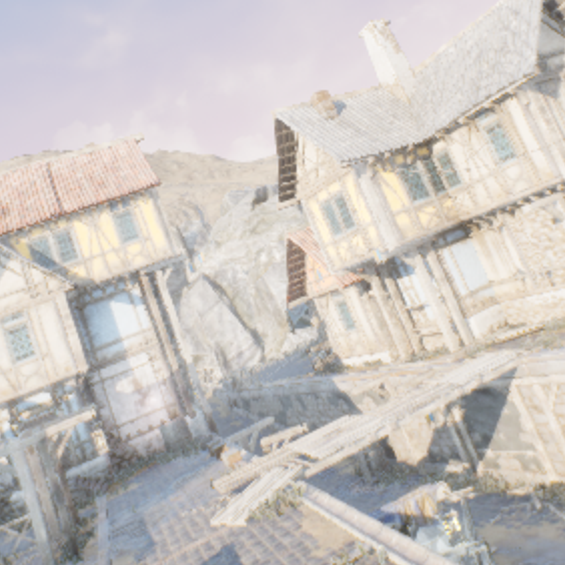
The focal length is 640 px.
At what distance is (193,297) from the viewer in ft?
210

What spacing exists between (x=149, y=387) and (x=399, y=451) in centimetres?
962

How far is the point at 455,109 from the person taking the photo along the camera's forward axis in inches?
797

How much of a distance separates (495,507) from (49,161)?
21.0 metres

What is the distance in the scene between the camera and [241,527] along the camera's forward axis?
13.7 m

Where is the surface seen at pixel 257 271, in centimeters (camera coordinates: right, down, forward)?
(-258, -150, 6343)

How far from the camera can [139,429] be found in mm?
25468

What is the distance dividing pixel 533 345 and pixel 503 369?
168cm

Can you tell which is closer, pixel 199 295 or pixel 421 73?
pixel 421 73

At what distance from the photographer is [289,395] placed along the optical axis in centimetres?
3082

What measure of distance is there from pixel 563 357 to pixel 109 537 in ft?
39.2

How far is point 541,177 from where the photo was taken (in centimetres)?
1882

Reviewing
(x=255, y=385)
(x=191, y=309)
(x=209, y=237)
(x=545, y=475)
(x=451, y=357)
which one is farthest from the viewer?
(x=209, y=237)

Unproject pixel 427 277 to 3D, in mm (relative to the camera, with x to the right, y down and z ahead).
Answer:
(4755, -337, 21773)

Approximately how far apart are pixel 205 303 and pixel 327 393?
37.4 meters

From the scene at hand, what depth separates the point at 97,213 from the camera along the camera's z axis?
25241 millimetres

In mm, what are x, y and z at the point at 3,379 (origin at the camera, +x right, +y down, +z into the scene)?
(-10100, 3319, 23512)

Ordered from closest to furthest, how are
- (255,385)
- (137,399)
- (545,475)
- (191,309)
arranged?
(545,475)
(137,399)
(255,385)
(191,309)

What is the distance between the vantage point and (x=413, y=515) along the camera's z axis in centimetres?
1234

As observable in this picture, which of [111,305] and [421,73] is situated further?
[111,305]

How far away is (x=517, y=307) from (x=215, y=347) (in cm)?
4266

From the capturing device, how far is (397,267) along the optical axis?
79.9 ft

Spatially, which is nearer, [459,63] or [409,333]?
[459,63]
